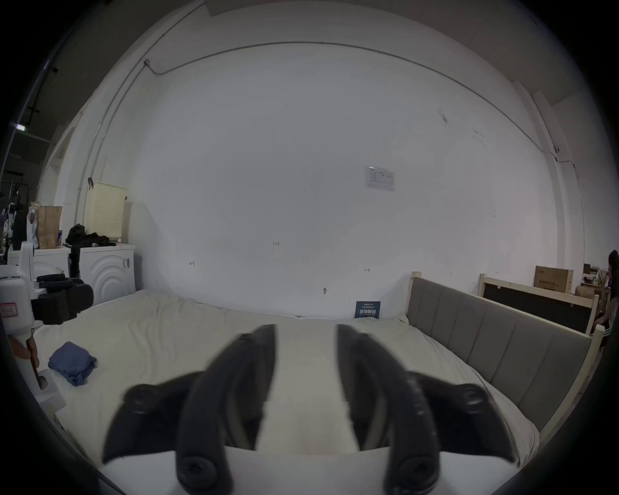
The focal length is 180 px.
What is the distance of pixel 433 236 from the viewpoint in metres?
1.168

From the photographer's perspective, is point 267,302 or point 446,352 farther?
point 267,302

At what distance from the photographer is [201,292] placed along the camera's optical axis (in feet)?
3.866

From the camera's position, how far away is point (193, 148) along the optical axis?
116.3 cm

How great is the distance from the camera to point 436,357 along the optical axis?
569 millimetres

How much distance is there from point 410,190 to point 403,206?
5.57 inches

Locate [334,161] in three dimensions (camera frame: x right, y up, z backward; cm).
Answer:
(17.0, 59.5, -116.4)

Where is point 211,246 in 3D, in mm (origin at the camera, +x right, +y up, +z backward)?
(-695, 14, -1177)

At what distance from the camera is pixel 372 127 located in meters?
1.153

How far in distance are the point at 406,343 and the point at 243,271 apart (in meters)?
1.066

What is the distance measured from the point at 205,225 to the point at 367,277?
46.96 inches

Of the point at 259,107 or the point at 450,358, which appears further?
the point at 259,107

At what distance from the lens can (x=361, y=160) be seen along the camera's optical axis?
1.163m

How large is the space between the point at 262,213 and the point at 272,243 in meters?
0.211

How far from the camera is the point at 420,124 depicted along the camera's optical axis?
114.7 centimetres

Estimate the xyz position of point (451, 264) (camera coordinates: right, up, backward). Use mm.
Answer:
(1126, -133, -1169)

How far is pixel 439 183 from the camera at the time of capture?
115.9 cm

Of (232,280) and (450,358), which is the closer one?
(450,358)

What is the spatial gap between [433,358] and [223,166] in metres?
1.690

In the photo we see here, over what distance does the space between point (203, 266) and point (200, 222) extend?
320 millimetres

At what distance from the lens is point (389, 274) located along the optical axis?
1174 millimetres

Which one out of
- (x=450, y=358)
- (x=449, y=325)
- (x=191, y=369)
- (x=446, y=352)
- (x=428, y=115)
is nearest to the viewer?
(x=191, y=369)

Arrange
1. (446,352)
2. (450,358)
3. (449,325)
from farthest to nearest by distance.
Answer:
1. (449,325)
2. (446,352)
3. (450,358)
